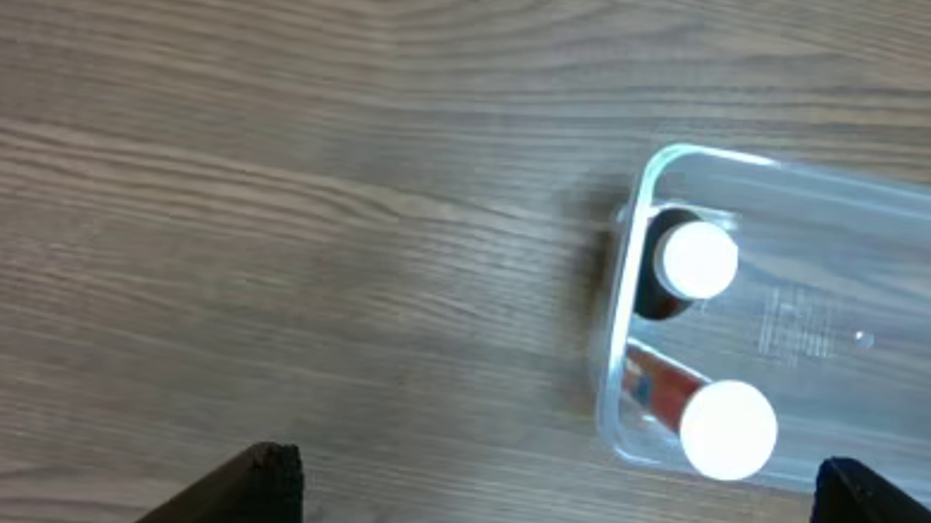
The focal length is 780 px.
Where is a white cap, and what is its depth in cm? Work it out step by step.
Location: (729, 426)
Edges: (679, 429), (777, 429)
Span in the image = 777 - 679 = 98 px
Actual span ≈ 3.4 cm
Depth = focal length * actual span / span in the image = 780 * 3.4 / 98 = 27.1 cm
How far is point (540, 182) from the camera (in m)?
0.409
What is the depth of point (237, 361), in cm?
38.2
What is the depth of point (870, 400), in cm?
42.2
